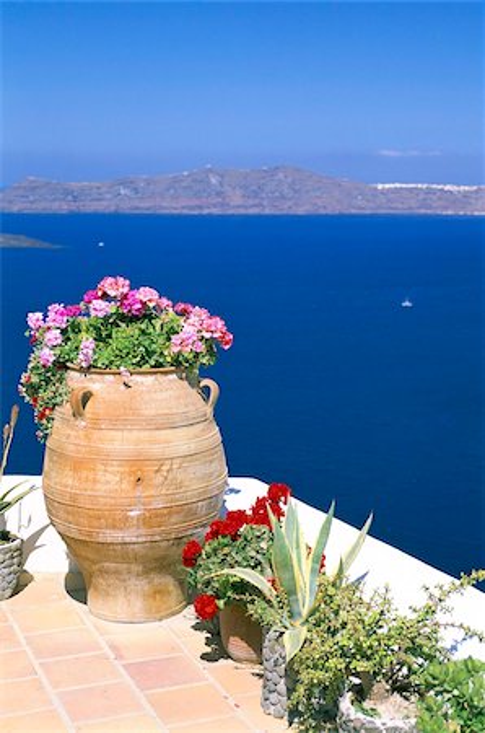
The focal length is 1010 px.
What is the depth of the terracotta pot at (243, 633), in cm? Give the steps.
Edges: (237, 601), (244, 664)
Physical size ≈ 22.2 cm
Size in the image = sqrt((244 - 237)^2 + (664 - 601)^2) = 63 px
Depth = focal length * physical size / size in the image = 1010 * 22.2 / 63 = 355.9 cm
